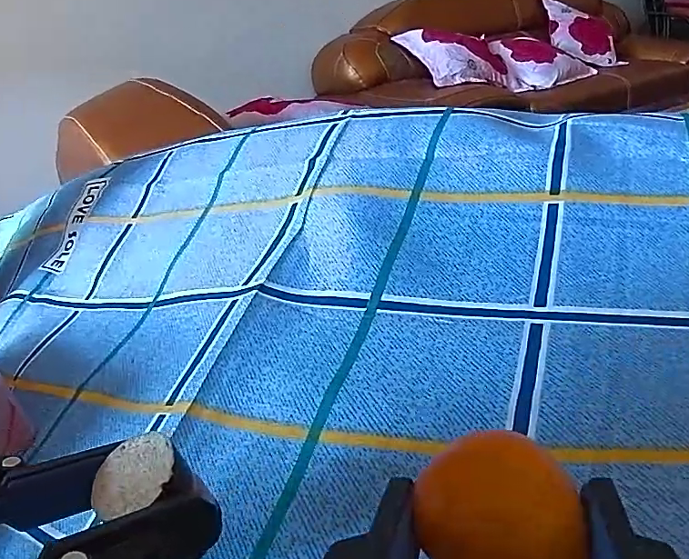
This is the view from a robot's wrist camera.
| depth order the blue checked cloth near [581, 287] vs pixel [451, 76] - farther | pixel [451, 76] |
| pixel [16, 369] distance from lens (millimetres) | 325 |
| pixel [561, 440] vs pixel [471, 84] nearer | pixel [561, 440] |
